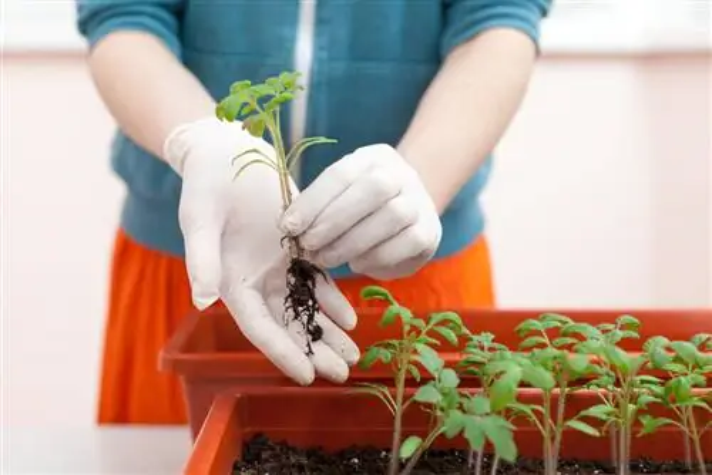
Input: distance from camera to the orange garment at <170, 299>?
A) 126.8 centimeters
B) 268.4 centimeters
C) 568.2 centimeters
D) 59.9 centimeters
Output: A) 126.8 centimeters
Input: Could you tell me the width of the latex glove at <249, 249>?
A) 19.3 centimeters
B) 9.3 centimeters
Output: B) 9.3 centimeters
Input: Let's figure out how wide the seedling at <255, 124> is.
A) 10.8 centimeters
B) 3.9 centimeters
C) 6.5 centimeters
Output: C) 6.5 centimeters
Input: How long is the plant root at <304, 296> in actual size?
A) 4.5 centimeters
B) 12.9 centimeters
C) 22.1 centimeters
D) 7.6 centimeters
Output: D) 7.6 centimeters
Input: What distance separates the latex glove at <249, 249> from the orange garment at <170, 299>?
A) 53.9 centimeters
B) 31.6 centimeters
C) 18.6 centimeters
Output: B) 31.6 centimeters
Input: The plant root at <304, 296> and the seedling at <255, 124>: distance?
A) 12.2 centimeters
B) 6.8 centimeters
Output: A) 12.2 centimeters
